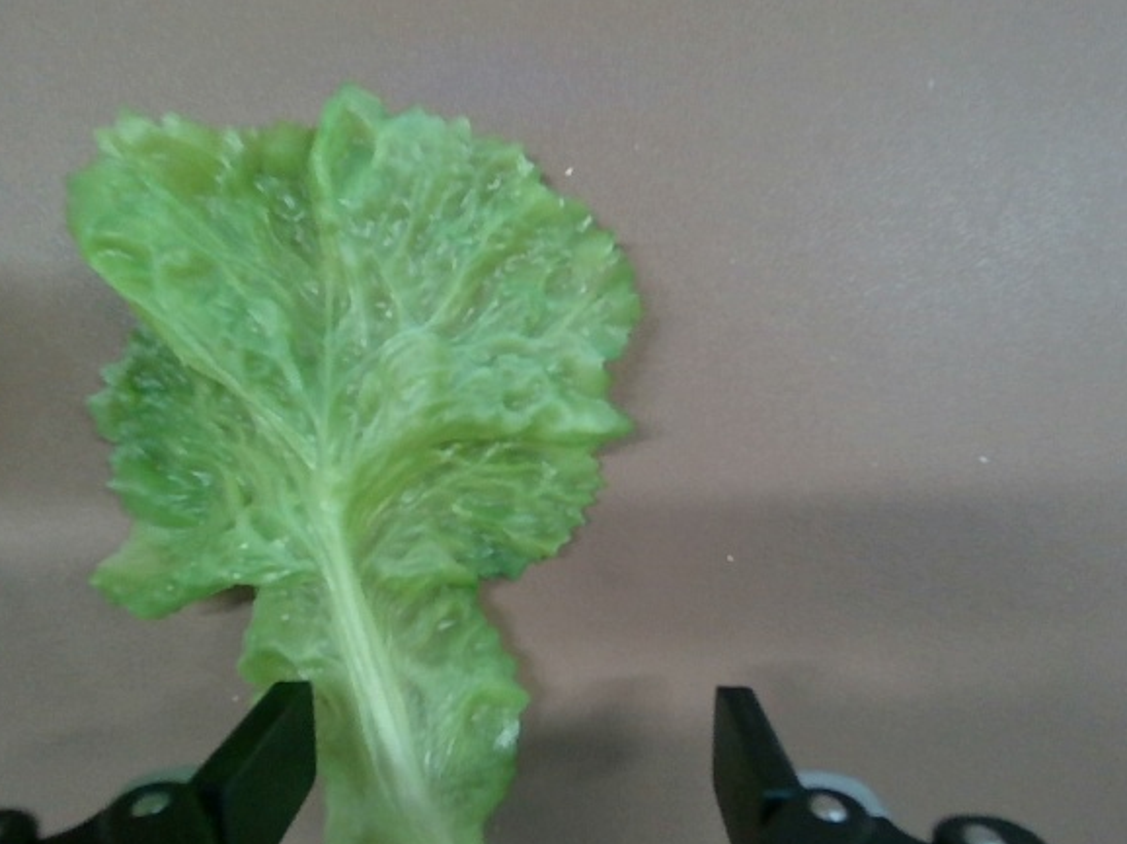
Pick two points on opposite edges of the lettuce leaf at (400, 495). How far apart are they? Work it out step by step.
True size ≈ 10.4 cm
Edge pixels: (130, 514), (601, 481)
Size in pixels = √((601 − 130)² + (514 − 481)²) = 472 px
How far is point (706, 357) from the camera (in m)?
0.17
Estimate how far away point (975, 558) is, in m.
0.17
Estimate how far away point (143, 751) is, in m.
0.17
